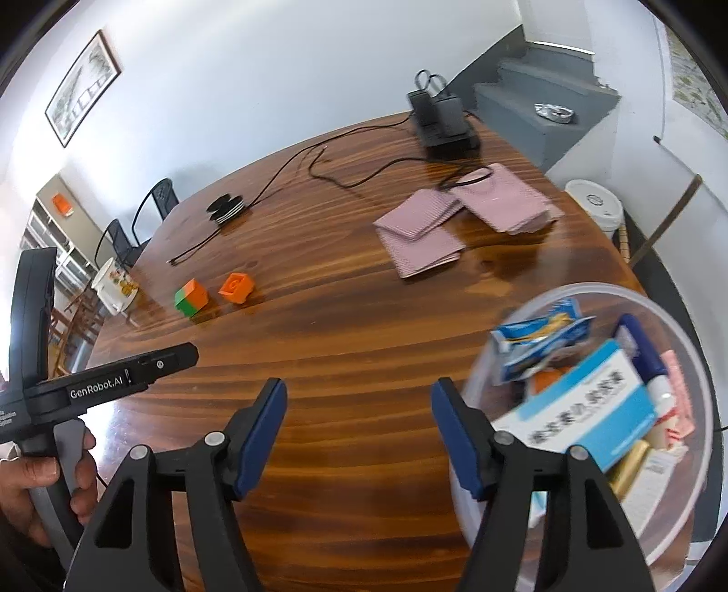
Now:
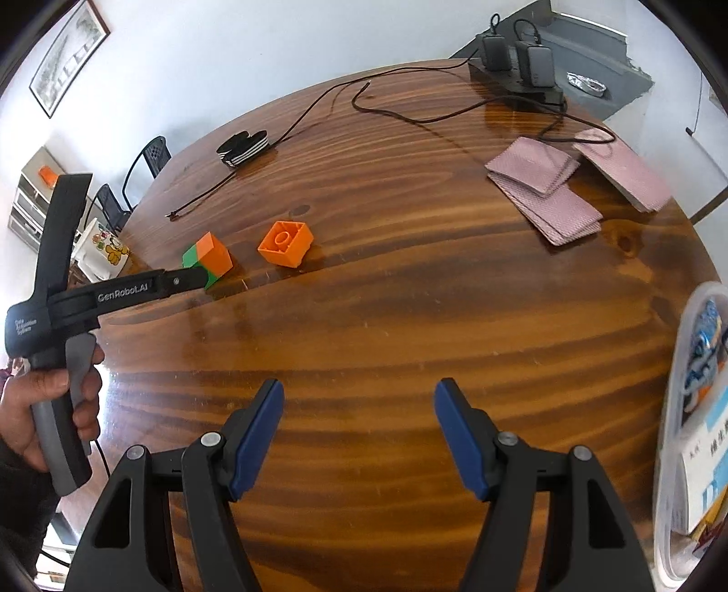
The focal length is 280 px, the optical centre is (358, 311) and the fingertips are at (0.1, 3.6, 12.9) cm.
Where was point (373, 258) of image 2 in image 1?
[285, 297]
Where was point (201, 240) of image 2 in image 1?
[187, 284]
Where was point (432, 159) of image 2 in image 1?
[348, 218]
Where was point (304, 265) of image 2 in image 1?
[248, 301]
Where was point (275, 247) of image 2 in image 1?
[229, 290]
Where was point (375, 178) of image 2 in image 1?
[301, 239]
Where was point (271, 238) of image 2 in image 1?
[227, 284]
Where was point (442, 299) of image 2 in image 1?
[316, 322]
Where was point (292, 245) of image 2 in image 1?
[237, 289]
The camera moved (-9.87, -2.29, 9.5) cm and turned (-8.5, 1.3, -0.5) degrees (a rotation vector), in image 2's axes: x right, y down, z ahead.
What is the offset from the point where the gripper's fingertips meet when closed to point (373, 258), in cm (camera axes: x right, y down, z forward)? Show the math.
Same point in image 1: (285, 297)
Lens distortion: small
With the camera's turn undone = (285, 297) rotated by (8.5, -1.3, 0.5) degrees = (277, 254)
Disparity in x = 277 - 373 = -96 px
Pixels from centre = 277 - 358 = -81 px
Depth = (focal length * move right - pixels from centre * move ahead) / disparity = (280 * (-9.87) - (-81) * 9.5) / (-96) = (-2763.6 - (-769.5)) / (-96) = -1994.1 / (-96) = 20.8 cm
Right of the camera = (x - centre x) * depth / focal length = (373 - 358) * 20.8 / 280 = 1.1 cm
Down from the camera = (y - centre y) * depth / focal length = (258 - 311) * 20.8 / 280 = -3.9 cm
From the fingertips = (right, down, depth) - fingertips = (1.1, -3.9, 20.8) - (0.1, 3.6, 12.9) = (1.0, -7.5, 7.9) cm
If I closed now, would that point be between the fingertips? no
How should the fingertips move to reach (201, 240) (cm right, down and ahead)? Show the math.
Same point in image 1: (187, 284)
Lens distortion: too large to triangulate
Depth by eye: about 23.1 cm
Right of the camera: about -15.0 cm
Down from the camera: about -6.8 cm
From the fingertips = (right, down, depth) - fingertips = (-15.0, -6.8, 23.1) - (0.1, 3.6, 12.9) = (-15.1, -10.4, 10.2) cm
If I closed now, would that point be between the fingertips? no
